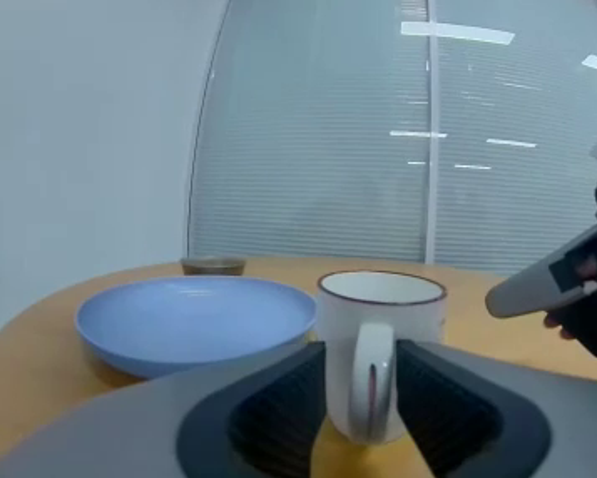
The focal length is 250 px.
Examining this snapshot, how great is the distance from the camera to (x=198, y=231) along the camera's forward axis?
1.17 meters

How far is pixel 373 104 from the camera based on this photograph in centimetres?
88.8

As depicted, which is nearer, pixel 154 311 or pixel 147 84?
pixel 154 311

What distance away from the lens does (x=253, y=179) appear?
1.07 m

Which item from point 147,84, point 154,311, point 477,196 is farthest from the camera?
point 147,84

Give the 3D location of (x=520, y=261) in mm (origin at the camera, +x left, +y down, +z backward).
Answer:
(-834, 101, -721)

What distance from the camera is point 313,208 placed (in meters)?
0.99

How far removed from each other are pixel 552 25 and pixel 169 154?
1897 millimetres

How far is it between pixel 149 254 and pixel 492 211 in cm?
138.6

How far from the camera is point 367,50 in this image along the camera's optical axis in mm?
878

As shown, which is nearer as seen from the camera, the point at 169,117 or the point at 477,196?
the point at 477,196

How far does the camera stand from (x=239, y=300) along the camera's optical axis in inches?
13.59

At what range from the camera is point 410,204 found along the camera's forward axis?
0.87m

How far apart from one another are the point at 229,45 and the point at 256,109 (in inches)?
16.85

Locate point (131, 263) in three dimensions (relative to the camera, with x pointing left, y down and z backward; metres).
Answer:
(0.676, 0.101, -0.976)

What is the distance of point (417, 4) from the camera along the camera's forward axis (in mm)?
781

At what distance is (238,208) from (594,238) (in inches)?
43.71

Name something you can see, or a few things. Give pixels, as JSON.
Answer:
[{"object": "small dark bowl", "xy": [213, 268]}]
